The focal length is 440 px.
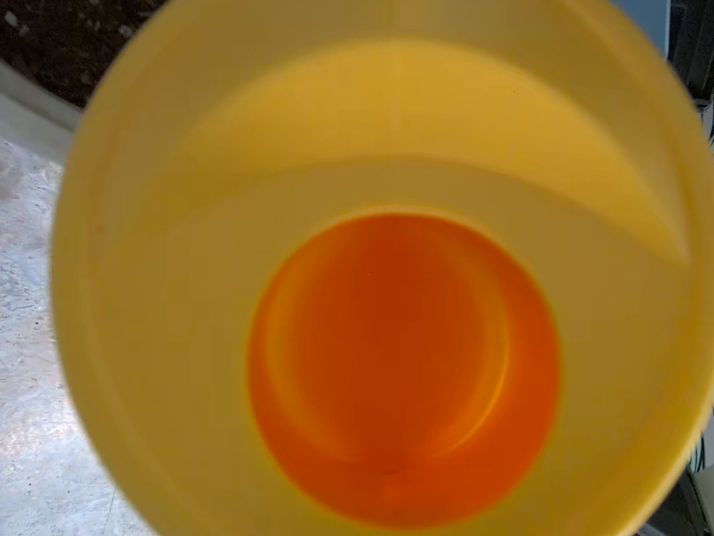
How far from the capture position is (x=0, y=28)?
14.1 cm

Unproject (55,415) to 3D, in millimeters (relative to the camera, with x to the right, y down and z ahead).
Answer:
(-168, 79, 257)

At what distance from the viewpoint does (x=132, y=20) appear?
15.6 centimetres

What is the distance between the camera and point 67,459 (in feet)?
0.87

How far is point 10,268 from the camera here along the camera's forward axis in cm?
23.3

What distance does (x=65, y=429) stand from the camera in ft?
0.85

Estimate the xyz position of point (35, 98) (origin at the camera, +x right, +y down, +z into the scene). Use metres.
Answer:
(-0.073, -0.035, 0.113)

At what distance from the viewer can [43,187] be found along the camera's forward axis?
233mm

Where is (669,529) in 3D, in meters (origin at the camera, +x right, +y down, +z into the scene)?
(0.167, 0.130, 0.210)

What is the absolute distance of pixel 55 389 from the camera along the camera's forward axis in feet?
0.83

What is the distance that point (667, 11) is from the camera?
10.38 inches

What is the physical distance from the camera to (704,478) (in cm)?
24.0
